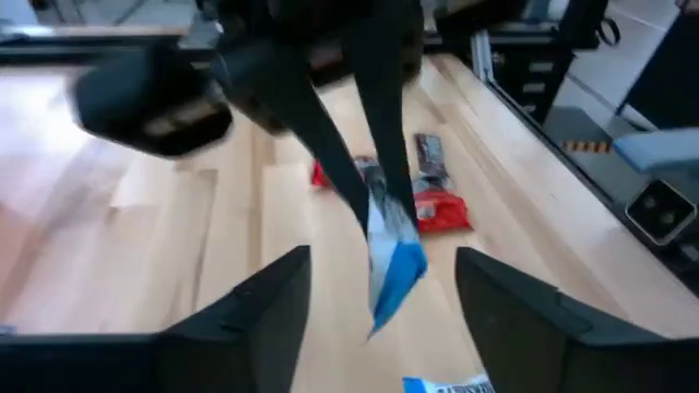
Comparing the spot at pixel (604, 123) with the spot at pixel (272, 104), the nearer to the camera is the spot at pixel (272, 104).
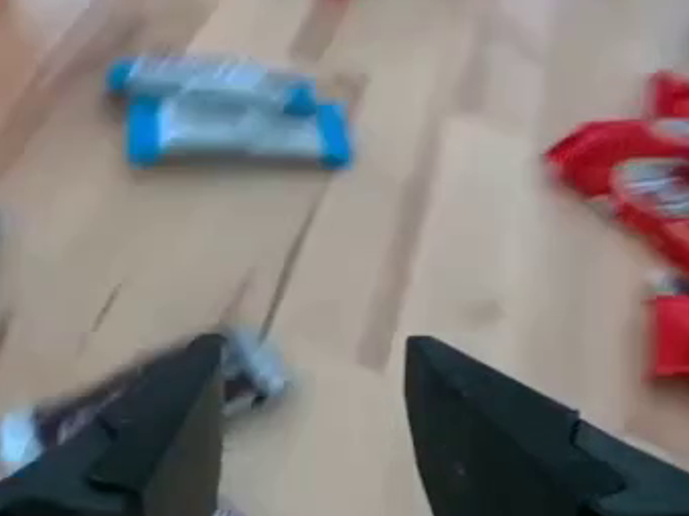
Comparing the spot at pixel (481, 512) with the spot at pixel (463, 332), the nearer to the camera is the spot at pixel (481, 512).
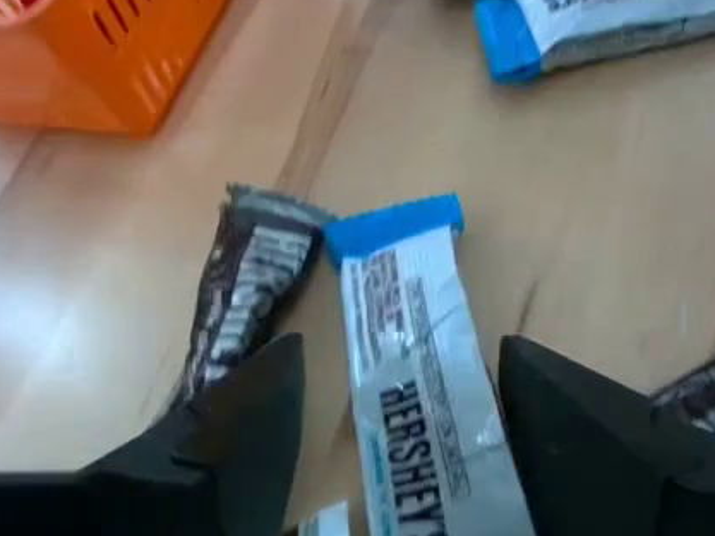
Comparing the spot at pixel (2, 124) with the spot at pixel (647, 504), the nearer to the camera is the spot at pixel (647, 504).
